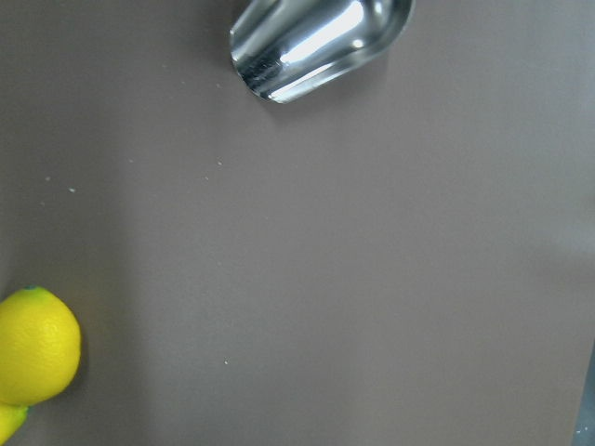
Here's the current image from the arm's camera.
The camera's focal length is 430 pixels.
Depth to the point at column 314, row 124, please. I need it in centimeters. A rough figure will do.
36 cm
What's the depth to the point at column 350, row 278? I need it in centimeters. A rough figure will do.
39 cm
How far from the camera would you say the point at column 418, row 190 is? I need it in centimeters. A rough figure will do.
39 cm
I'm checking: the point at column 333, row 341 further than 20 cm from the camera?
yep
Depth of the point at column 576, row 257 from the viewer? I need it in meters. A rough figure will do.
0.43 m
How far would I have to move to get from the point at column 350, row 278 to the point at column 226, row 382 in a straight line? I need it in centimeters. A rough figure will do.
15 cm
